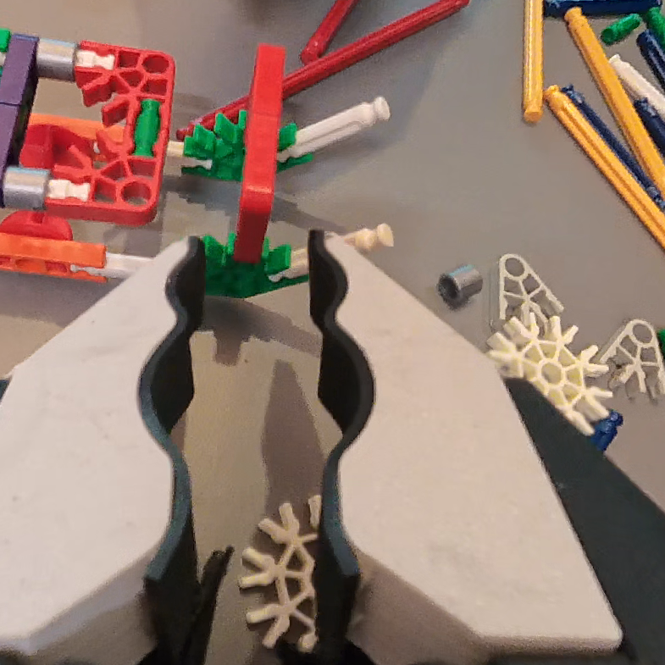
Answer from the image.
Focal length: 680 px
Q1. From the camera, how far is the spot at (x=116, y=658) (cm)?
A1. I'd estimate 6.9cm.

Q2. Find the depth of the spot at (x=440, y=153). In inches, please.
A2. Approximately 9.0in.

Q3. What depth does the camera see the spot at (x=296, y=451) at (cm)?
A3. That's 17.7cm.

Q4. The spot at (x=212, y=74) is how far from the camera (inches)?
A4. It's about 8.5in away.

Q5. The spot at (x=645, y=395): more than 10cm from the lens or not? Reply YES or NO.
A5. YES

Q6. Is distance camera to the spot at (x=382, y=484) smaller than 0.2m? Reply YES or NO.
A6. YES

